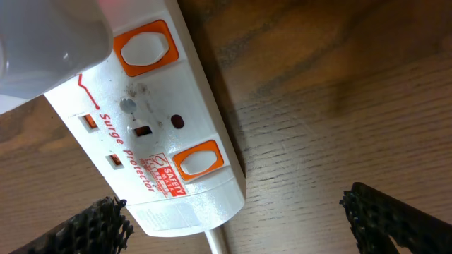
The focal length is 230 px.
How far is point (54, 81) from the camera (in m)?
0.063
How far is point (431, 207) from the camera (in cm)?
13.5
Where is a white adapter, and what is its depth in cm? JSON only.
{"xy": [135, 108], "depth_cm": 9.6}
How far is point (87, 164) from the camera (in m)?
0.150
